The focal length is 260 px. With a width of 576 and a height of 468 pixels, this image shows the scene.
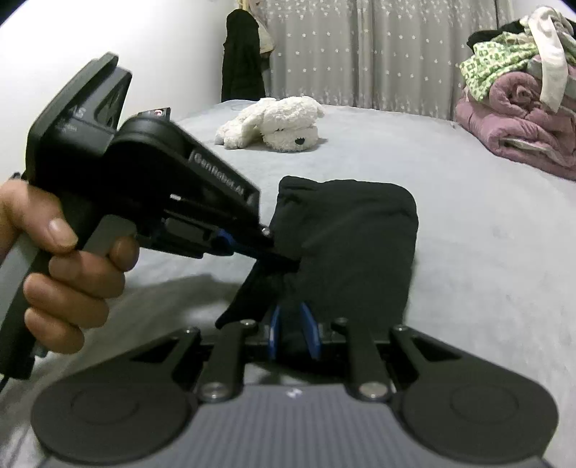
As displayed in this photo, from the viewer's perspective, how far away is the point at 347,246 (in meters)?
0.184

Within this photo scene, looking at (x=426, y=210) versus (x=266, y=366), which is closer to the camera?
(x=266, y=366)

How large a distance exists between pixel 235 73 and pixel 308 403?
2.745 metres

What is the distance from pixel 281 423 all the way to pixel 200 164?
4.20 inches

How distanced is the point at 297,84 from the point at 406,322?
2.619 m

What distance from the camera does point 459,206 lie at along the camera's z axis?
0.316m

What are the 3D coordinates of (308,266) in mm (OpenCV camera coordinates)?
(9, 12, 166)

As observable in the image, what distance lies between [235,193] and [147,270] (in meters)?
0.154

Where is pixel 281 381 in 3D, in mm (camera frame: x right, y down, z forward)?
(-6, 73, 133)

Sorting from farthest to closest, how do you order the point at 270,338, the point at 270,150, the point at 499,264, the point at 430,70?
the point at 430,70
the point at 270,150
the point at 499,264
the point at 270,338

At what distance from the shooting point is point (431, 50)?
1577 millimetres

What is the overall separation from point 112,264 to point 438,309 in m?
0.216

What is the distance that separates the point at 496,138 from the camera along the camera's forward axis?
586 millimetres

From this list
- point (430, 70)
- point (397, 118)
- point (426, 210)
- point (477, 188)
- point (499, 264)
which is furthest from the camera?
point (430, 70)

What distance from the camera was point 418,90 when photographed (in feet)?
6.047

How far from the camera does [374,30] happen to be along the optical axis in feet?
5.445

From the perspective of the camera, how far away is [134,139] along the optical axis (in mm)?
88

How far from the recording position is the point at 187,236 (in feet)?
0.590

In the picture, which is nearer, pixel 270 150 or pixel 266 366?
pixel 266 366

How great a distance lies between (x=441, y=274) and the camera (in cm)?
20.9

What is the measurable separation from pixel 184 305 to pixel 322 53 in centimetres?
256.3

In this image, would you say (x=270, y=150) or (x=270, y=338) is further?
(x=270, y=150)

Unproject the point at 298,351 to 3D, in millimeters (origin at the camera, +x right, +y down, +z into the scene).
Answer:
(3, 51, 125)
